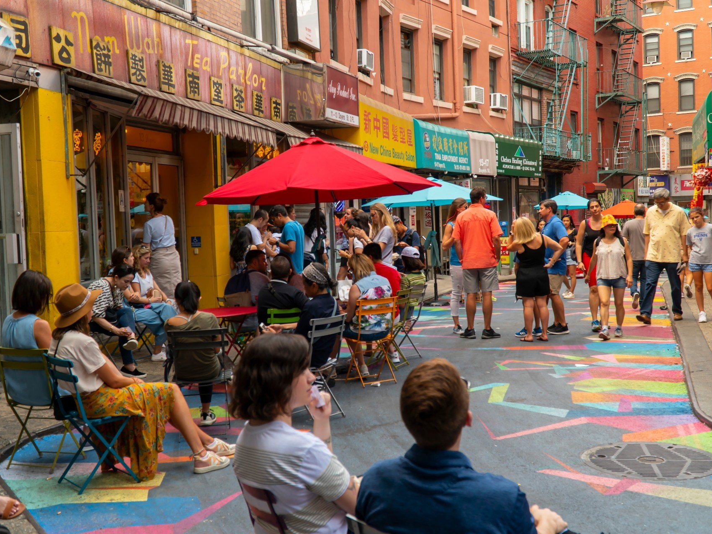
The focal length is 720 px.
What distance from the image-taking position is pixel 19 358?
194 inches

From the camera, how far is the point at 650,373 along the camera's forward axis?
7675 mm

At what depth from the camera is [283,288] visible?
6755 mm

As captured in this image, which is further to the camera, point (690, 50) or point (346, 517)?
point (690, 50)

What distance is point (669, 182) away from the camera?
4750cm

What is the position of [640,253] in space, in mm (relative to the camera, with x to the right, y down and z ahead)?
(4704, -217, 11893)

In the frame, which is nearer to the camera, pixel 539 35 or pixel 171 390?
pixel 171 390

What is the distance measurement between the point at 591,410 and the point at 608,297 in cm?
384

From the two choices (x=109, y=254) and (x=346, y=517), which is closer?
(x=346, y=517)

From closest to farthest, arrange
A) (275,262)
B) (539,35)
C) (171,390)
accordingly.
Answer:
(171,390), (275,262), (539,35)

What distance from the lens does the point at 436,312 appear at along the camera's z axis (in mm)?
13512

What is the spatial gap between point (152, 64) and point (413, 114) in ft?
38.0

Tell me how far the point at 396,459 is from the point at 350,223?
8276 mm

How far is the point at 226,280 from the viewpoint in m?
12.6

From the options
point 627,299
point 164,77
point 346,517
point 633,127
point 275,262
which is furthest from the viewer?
point 633,127

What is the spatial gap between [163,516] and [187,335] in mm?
1710

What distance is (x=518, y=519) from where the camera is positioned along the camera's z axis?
215 centimetres

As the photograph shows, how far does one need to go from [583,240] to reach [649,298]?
3.44 meters

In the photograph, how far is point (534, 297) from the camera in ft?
31.5

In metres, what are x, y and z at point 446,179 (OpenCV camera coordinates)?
(2.77, -2.69, 22.21)

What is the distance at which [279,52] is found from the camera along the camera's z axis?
1257 cm

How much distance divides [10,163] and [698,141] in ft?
58.2

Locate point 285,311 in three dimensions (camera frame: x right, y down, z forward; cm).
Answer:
(-65, 41, 671)
